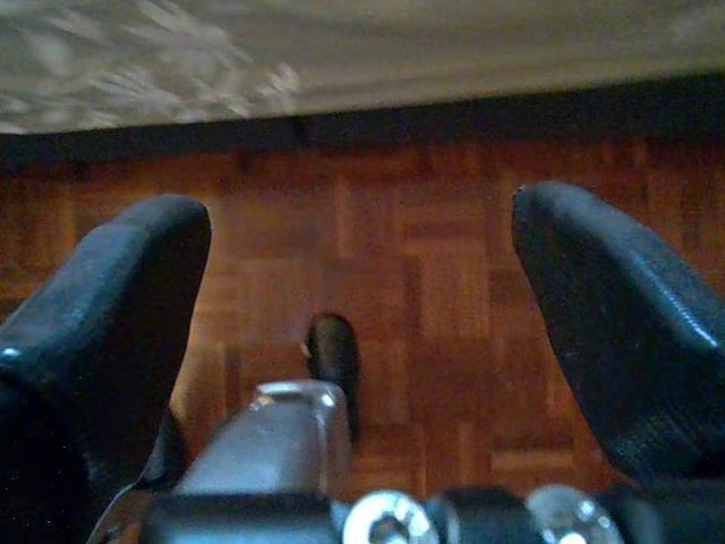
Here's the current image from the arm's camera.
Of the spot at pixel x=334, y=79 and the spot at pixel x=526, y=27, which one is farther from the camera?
the spot at pixel x=334, y=79
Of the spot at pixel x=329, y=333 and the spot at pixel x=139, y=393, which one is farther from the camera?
the spot at pixel x=329, y=333
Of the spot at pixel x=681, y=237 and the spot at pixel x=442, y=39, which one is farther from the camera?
the spot at pixel x=681, y=237
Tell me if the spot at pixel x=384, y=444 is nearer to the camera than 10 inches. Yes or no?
no
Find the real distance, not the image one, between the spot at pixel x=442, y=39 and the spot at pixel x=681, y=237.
20.7 inches
